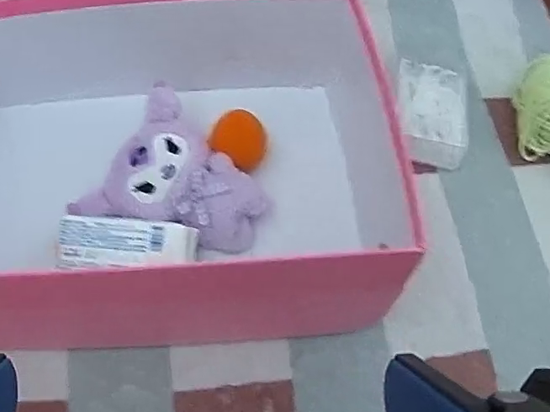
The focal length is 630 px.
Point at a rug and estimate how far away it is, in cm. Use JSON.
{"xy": [531, 275], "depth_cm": 39.8}
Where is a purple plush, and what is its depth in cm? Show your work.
Pixel: (167, 172)
Edge pixels: (119, 149), (251, 245)
Size in the image = sqrt((251 - 119)**2 + (245 - 149)**2) = 163 px
Actual size ~ 10.7 cm
Distance = focal length * actual size / size in the image = 630 * 10.7 / 163 = 41.4 cm
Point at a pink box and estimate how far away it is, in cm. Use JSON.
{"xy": [22, 97], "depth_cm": 47.4}
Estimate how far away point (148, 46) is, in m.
0.436
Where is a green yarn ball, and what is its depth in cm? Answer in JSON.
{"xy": [546, 100], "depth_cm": 40.6}
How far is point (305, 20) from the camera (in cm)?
41.9
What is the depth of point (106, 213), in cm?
40.5
